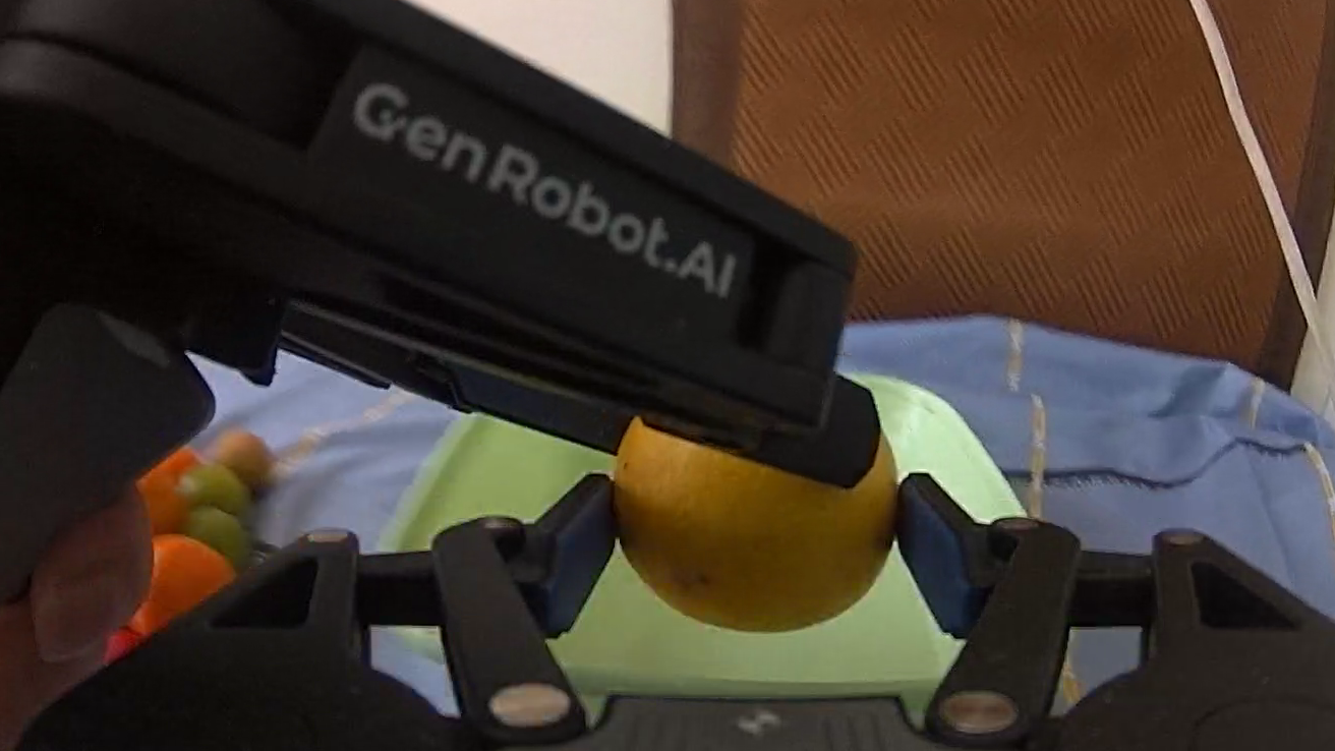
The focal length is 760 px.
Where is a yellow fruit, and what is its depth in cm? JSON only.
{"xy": [739, 543], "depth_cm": 11.3}
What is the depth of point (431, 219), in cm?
5.2
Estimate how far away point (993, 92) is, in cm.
35.4
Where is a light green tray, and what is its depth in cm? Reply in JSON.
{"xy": [885, 644], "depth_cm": 22.0}
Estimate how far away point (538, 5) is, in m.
0.40
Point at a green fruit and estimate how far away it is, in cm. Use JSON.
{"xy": [213, 483], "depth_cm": 21.8}
